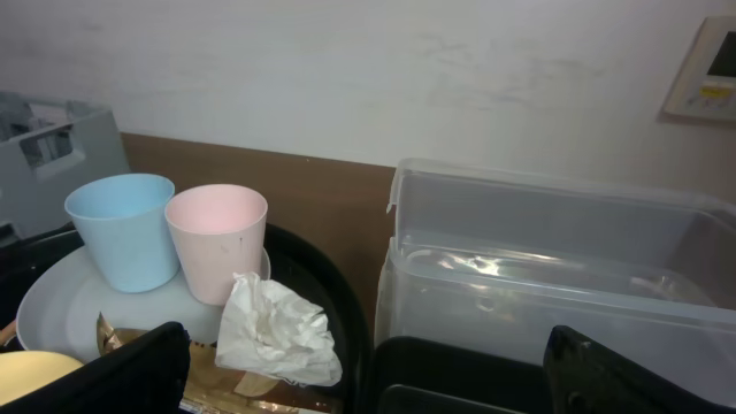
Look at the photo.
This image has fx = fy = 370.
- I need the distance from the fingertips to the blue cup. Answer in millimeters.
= 314
